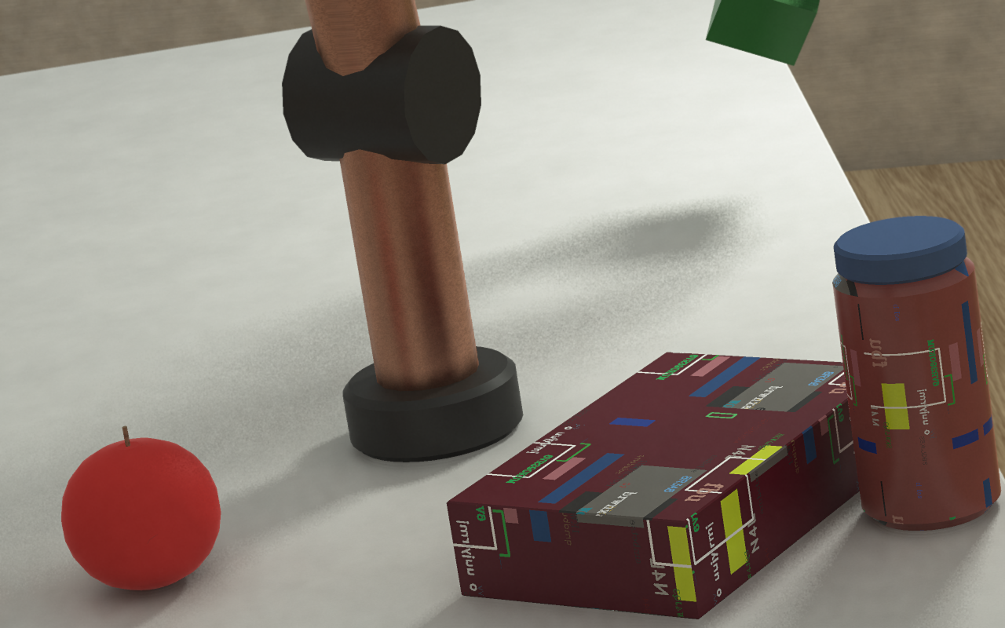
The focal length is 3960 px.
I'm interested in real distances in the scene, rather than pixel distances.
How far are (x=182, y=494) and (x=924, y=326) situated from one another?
382mm

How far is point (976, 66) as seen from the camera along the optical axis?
4750mm

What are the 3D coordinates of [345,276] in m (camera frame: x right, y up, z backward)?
(-0.098, 0.023, -2.485)

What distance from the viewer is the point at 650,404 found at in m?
2.014

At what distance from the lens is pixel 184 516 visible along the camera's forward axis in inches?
77.95

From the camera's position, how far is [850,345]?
6.278 ft

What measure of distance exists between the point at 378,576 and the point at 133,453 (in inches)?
5.46

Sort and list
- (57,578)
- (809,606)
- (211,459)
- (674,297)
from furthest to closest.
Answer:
(674,297)
(211,459)
(57,578)
(809,606)

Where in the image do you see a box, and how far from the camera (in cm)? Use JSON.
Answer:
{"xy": [663, 488], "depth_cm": 189.6}

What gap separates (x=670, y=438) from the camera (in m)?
1.962

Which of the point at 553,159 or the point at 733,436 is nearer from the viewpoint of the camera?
the point at 733,436

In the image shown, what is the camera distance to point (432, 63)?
208.6 centimetres

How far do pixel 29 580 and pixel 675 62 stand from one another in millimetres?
956

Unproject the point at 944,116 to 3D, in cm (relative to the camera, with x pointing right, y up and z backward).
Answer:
(53.3, 23.9, -478.0)

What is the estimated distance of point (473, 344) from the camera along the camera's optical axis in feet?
7.079

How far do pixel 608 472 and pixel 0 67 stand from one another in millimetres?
3216

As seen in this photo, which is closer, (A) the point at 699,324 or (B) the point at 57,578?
(B) the point at 57,578

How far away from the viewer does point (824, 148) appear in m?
2.598
